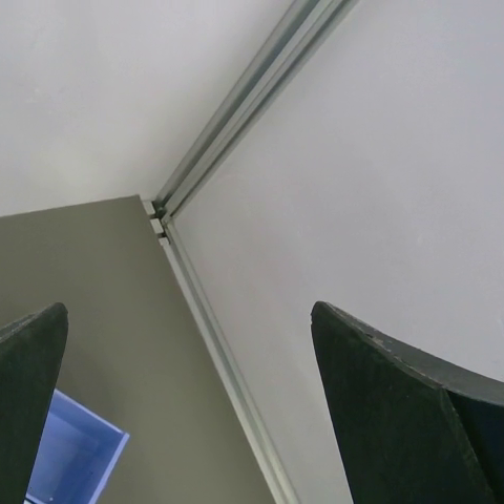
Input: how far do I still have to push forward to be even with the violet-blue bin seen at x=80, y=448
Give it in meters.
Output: 0.029
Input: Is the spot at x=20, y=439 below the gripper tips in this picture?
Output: yes
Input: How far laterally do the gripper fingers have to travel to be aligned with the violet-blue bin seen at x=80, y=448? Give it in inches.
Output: left: 4.3
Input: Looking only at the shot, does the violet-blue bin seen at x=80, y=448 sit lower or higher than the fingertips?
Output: lower
